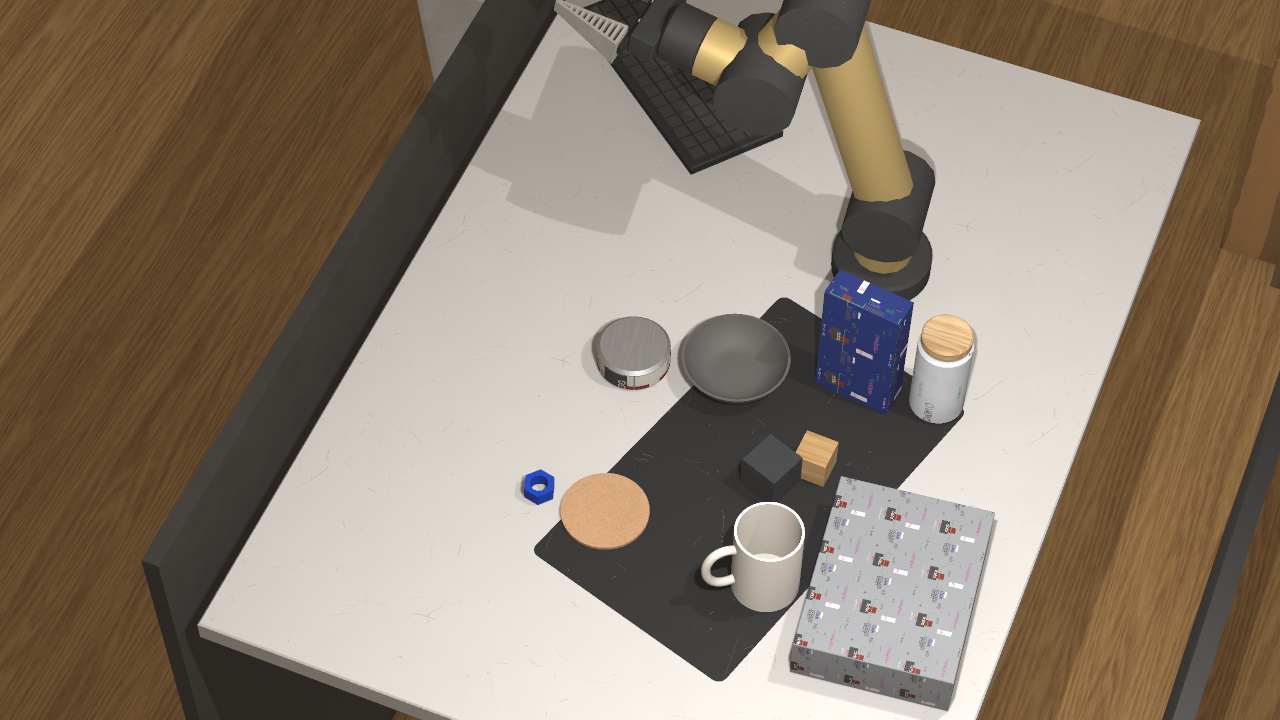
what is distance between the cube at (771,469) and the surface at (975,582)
The cube at (771,469) and the surface at (975,582) sit about 26 cm from each other.
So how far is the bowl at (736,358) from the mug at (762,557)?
The distance from the bowl at (736,358) to the mug at (762,557) is 27 cm.
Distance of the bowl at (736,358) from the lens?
From the lens, the bowl at (736,358) is about 301 cm away.
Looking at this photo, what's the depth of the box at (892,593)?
Along the camera's viewing axis, the box at (892,593) is 276 cm out.
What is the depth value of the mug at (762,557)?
The mug at (762,557) is at a depth of 285 cm.
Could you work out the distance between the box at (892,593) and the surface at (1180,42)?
In the real scene, the box at (892,593) and the surface at (1180,42) are separated by 205 cm, point to point.
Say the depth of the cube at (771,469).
Measured from the camera, the cube at (771,469) is 286 cm away.
